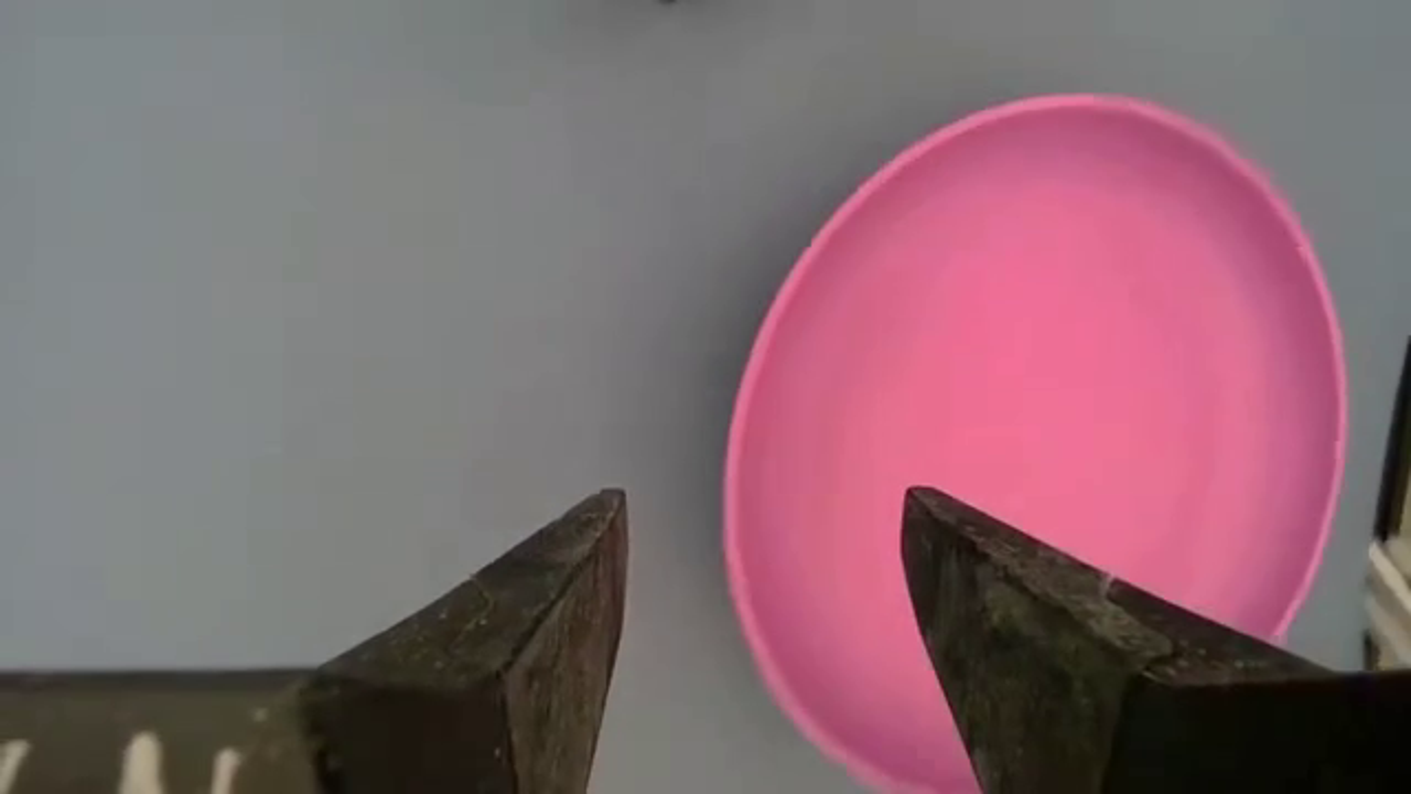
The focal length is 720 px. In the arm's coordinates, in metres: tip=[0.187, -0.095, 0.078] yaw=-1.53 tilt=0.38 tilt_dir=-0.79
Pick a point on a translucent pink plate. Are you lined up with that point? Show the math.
Translucent pink plate: at (1050, 349)
Spot straight below the gripper: (663, 447)
Error right in the image ≈ 0.114 m
Error up in the image ≈ 0.024 m
Image right, in the arm's axes = (cos(yaw), sin(yaw)) = (cos(-1.53), sin(-1.53)) = (0.041, -0.999)
Image up, in the arm's axes = (-sin(yaw), cos(yaw)) = (0.999, 0.041)
Move = error right × image right + error up × image up = 0.114 × (0.041, -0.999) + 0.024 × (0.999, 0.041) = (0.029, -0.113) m
New position = tip + move = (0.187, -0.095) + (0.029, -0.113) = (0.216, -0.208) m
Length of the move = √(0.029² + (-0.113)²) = 0.117 m
Lined up (within 0.02 m)? 0.117 ≥ 0.02, so no
